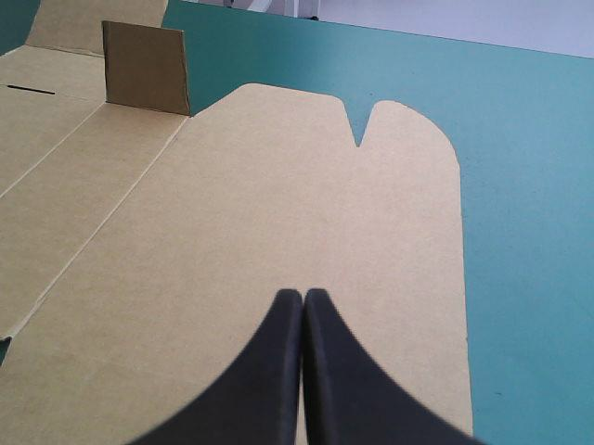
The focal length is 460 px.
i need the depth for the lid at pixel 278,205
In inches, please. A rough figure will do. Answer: 16 inches
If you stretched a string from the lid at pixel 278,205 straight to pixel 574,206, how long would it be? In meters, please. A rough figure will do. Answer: 0.27 meters
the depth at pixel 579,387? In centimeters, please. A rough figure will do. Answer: 29 centimeters
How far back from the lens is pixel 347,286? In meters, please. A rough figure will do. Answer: 0.33 meters
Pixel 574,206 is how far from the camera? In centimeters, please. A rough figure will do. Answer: 42 centimeters
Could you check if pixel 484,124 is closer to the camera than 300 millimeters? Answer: No
